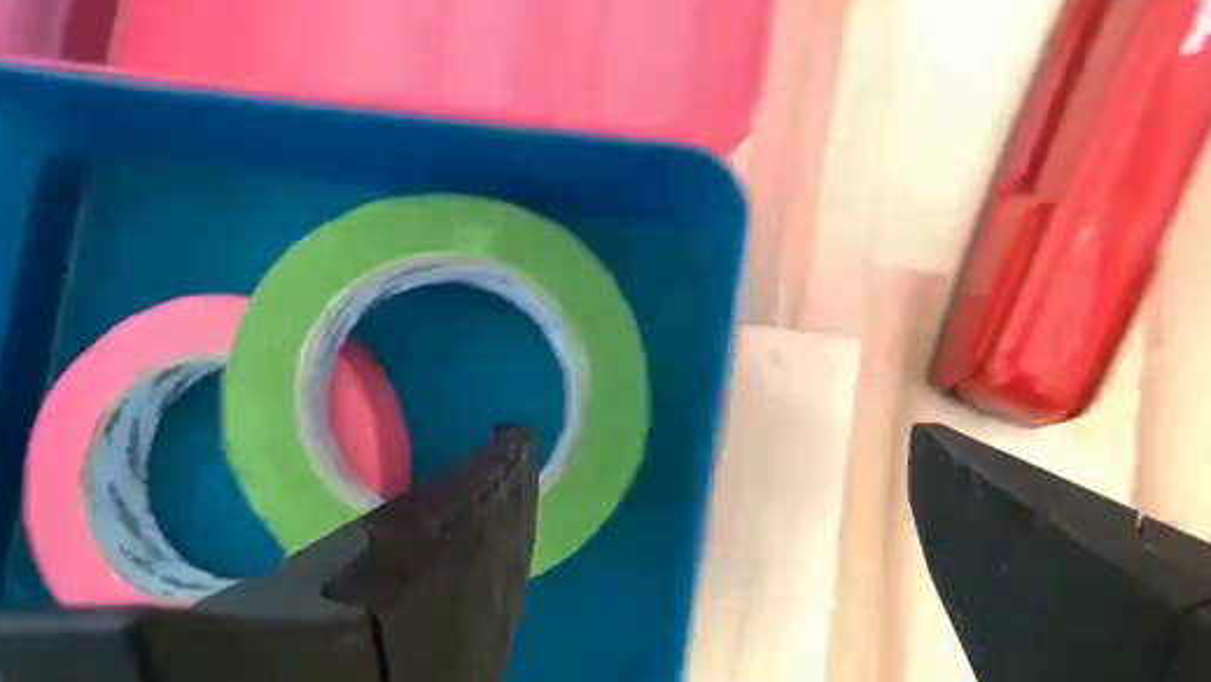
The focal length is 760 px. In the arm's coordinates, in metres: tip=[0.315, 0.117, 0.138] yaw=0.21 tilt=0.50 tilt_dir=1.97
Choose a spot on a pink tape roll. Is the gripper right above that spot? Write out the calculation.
Pink tape roll: at (134, 465)
Going straight down, the gripper lands at: (741, 450)
Error right in the image ≈ -0.206 m
Error up in the image ≈ -0.004 m
Image right, in the arm's axes = (cos(yaw), sin(yaw)) = (cos(0.21), sin(0.21)) = (0.978, 0.208)
Image up, in the arm's axes = (-sin(yaw), cos(yaw)) = (-0.208, 0.978)
Move = error right · image right + error up · image up = -0.206 · (0.978, 0.208) + (-0.004) · (-0.208, 0.978) = (-0.201, -0.047) m
Goal = tip + move = (0.315, 0.117) + (-0.201, -0.047) = (0.114, 0.070) m
Distance to move = √((-0.201)² + (-0.047)²) = 0.206 m
Lined up (within 0.02 m)? 0.206 ≥ 0.02, so no
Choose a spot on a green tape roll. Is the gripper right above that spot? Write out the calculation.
Green tape roll: at (444, 372)
Going straight down, the gripper lands at: (741, 450)
Error right in the image ≈ -0.101 m
Error up in the image ≈ 0.028 m
Image right, in the arm's axes = (cos(yaw), sin(yaw)) = (cos(0.21), sin(0.21)) = (0.978, 0.208)
Image up, in the arm's axes = (-sin(yaw), cos(yaw)) = (-0.208, 0.978)
Move = error right · image right + error up · image up = -0.101 · (0.978, 0.208) + 0.028 · (-0.208, 0.978) = (-0.105, 0.006) m
Goal = tip + move = (0.315, 0.117) + (-0.105, 0.006) = (0.210, 0.123) m
Distance to move = √((-0.105)² + 0.006²) = 0.105 m
Lined up (within 0.02 m)? 0.105 ≥ 0.02, so no
